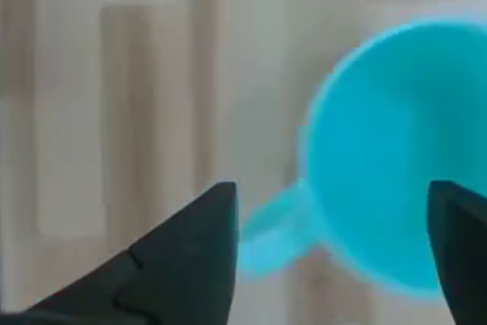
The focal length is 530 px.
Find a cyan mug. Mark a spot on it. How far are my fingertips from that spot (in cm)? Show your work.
Where the fingertips would meet: pixel (334, 199), depth ≈ 10.9 cm
Cyan mug: pixel (442, 154), depth ≈ 19.3 cm
Ahead = object depth − fingertip depth = 19.3 − 10.9 = 8.4 cm
Right of the fingertips ≈ 4.7 cm
Down from the fingertips ≈ -0.2 cm
Total distance = √(ahead² + right² + down²) = √(8.4² + 4.7² + (-0.2)²) = 9.6 cm
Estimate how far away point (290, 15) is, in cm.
25.1
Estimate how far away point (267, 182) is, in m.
0.255
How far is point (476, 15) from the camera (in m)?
0.247
